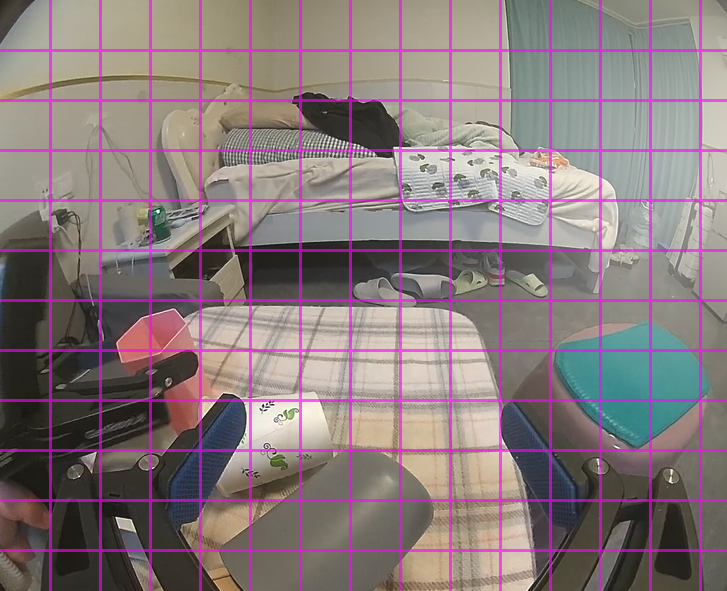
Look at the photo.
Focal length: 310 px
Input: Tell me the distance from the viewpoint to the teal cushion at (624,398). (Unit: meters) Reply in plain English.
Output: Measured from the camera, the teal cushion at (624,398) is 0.25 m away.
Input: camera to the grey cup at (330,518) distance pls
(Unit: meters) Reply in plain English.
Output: The distance between the lens and the grey cup at (330,518) is 0.11 m.
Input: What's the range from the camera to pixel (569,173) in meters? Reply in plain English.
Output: From the viewpoint of this photo, pixel (569,173) is 1.10 m away.
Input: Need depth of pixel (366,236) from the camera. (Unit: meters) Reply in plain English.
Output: In this image, the depth of pixel (366,236) is roughly 1.26 m.
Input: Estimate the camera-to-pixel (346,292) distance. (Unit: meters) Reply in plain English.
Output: Seen from the camera, pixel (346,292) lies at a depth of 1.40 m.
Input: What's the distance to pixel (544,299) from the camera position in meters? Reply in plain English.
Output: The estimated depth of pixel (544,299) from the camera is 1.28 m.
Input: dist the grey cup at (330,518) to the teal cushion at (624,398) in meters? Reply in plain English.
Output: The grey cup at (330,518) and the teal cushion at (624,398) are 0.36 m apart.
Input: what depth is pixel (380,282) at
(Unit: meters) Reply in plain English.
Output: From the lens, pixel (380,282) is about 1.35 m away.
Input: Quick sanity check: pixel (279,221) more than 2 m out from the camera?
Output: No
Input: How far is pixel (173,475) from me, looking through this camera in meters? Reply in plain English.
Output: Pixel (173,475) sits 0.06 m from the camera.
